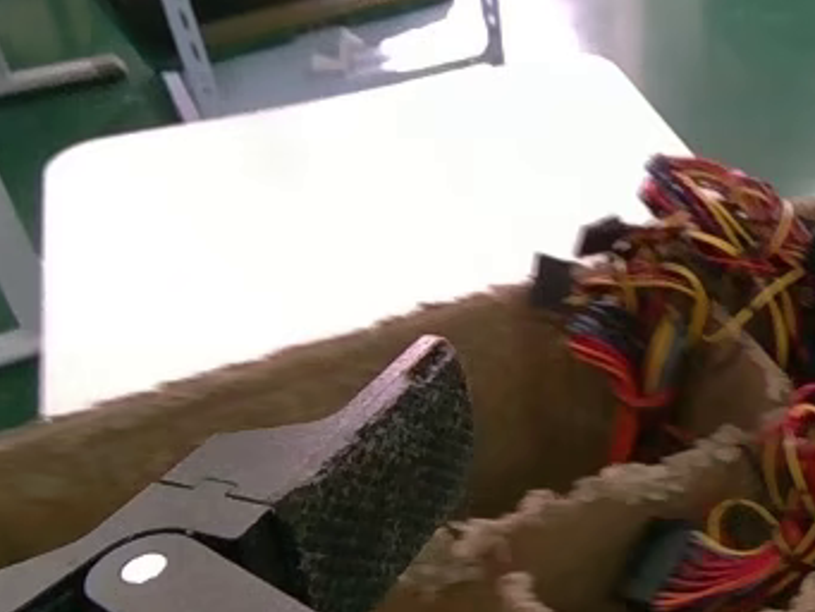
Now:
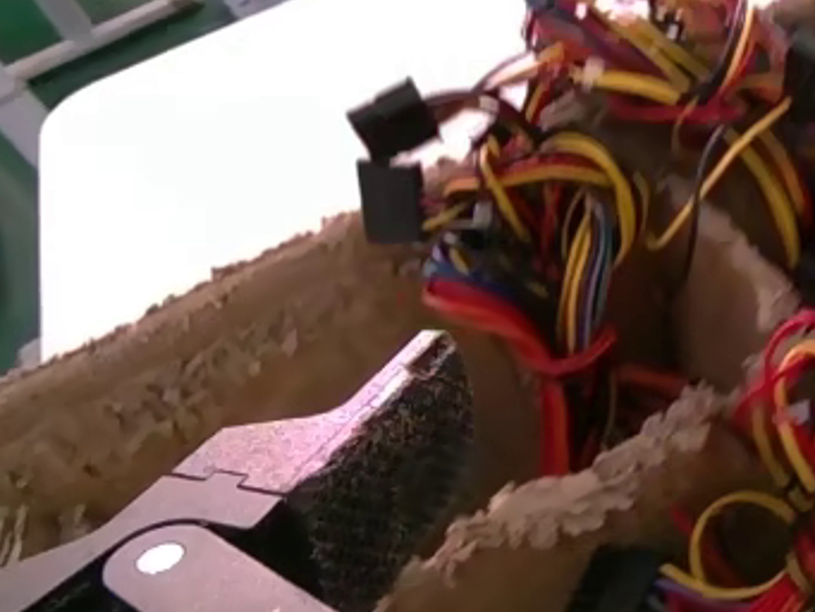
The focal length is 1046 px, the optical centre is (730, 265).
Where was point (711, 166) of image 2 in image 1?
[750, 297]
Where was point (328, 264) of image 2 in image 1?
[490, 316]
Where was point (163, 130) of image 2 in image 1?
[173, 193]
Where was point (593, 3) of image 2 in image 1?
[692, 186]
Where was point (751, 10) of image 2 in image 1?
[786, 210]
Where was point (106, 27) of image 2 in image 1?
[23, 76]
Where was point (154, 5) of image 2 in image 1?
[75, 66]
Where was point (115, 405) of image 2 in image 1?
[344, 380]
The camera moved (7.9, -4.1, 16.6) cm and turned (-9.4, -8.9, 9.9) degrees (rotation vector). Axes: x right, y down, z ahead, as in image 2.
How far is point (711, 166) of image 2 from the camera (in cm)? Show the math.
In image 1: (750, 297)
Lens distortion: small
With the camera's turn undone = (750, 297) rotated by (9.4, 8.9, -9.9) degrees = (905, 106)
Parallax in x = 905 − 711 = 194 px
Pixels from centre = 905 − 730 = 175 px
Depth = (focal length × move right − pixels from centre × move ahead) ÷ parallax = (1046 × 7.9 − 175 × 16.6) ÷ 194 = (8263.4 − 2905) ÷ 194 = 5358.4 ÷ 194 = 27.6 cm
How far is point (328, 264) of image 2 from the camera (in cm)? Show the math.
In image 1: (490, 316)
Lens distortion: small
With the camera's turn undone = (490, 316) rotated by (9.4, 8.9, -9.9) degrees = (653, 171)
Parallax in x = 653 − 328 = 325 px
Pixels from centre = 653 − 730 = -77 px
Depth = (focal length × move right − pixels from centre × move ahead) ÷ parallax = (1046 × 7.9 − (-77) × 16.6) ÷ 325 = (8263.4 − (-1278.2)) ÷ 325 = 9541.6 ÷ 325 = 29.4 cm
